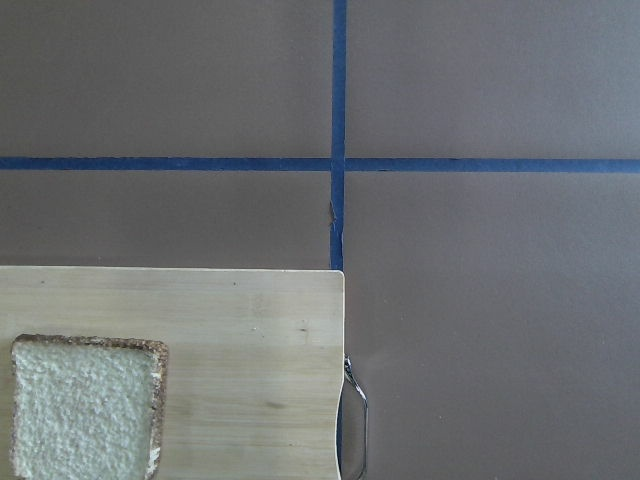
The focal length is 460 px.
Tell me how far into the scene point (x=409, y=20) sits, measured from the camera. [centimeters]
approx. 35.5 centimeters

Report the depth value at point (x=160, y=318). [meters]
approx. 0.339 meters

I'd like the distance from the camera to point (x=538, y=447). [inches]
approx. 13.6 inches

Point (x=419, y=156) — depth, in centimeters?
approx. 35.3 centimeters

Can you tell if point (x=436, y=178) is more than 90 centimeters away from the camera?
no

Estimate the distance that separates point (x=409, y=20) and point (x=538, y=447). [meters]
approx. 0.338 meters

